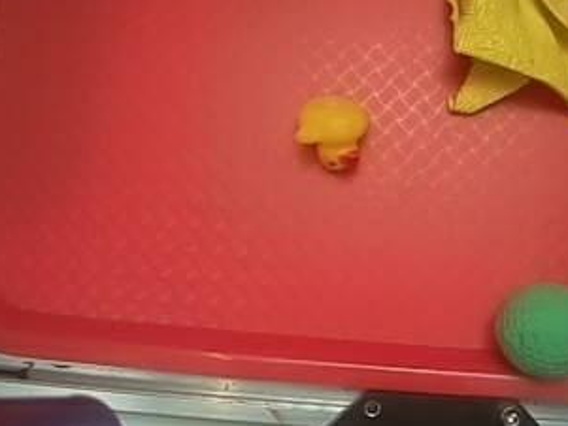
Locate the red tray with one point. (157,327)
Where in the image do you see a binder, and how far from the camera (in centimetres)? I can't see the binder here.
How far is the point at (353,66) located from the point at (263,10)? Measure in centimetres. About 5.3 centimeters.
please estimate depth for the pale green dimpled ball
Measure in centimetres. About 24.8 centimeters.
